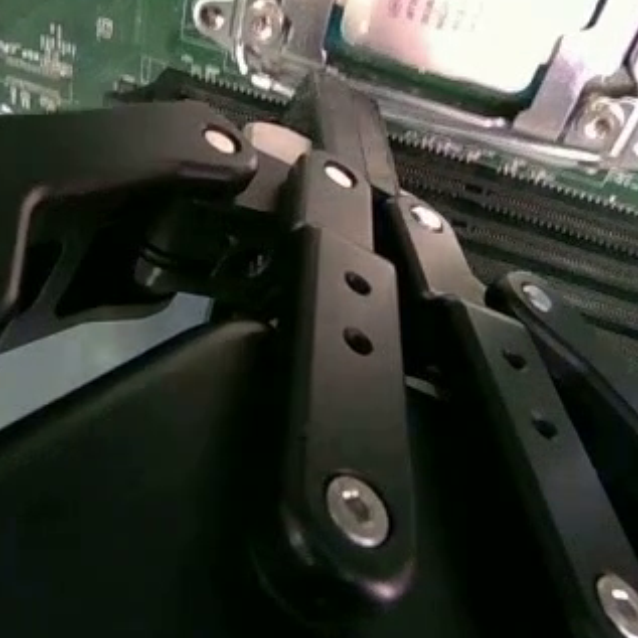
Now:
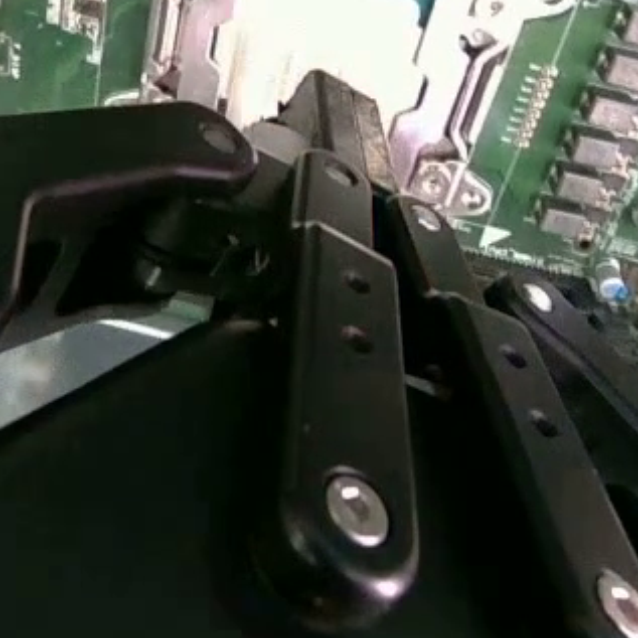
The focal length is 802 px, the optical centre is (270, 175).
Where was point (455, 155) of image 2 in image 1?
[634, 92]
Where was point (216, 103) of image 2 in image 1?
[329, 11]
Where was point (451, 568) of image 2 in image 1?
on the gripper
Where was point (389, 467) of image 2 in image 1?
on the gripper
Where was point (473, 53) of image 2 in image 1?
out of view
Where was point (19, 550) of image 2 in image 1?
on the gripper
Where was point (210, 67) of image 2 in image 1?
out of view
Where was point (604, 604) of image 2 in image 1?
on the gripper
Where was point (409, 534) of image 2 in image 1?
on the gripper
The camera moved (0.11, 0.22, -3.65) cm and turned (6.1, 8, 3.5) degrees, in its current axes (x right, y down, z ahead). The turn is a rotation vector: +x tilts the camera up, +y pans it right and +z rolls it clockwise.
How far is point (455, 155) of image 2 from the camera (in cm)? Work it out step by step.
Same point in image 1: (634, 92)
Lens distortion: small
Corrected for the turn = (634, 92) rotated by (-6.1, -8, -3.5) degrees = (502, 162)
Parallax in x = 502 - 455 = 47 px
Pixels from centre = 502 - 270 = 232 px
Depth = (focal length * move right - pixels from centre * move ahead) / parallax = (802 * 0.11 - 232 * (-3.65)) / 47 = (88.22 - (-846.8)) / 47 = 935.02 / 47 = 19.9 cm
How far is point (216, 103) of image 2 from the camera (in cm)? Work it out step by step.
Same point in image 1: (329, 11)
Lens distortion: small
Corrected for the turn = (329, 11) rotated by (-6.1, -8, -3.5) degrees = (209, 99)
Parallax in x = 209 - 216 = -7 px, too small to triangulate
Estimated depth: about 19.6 cm
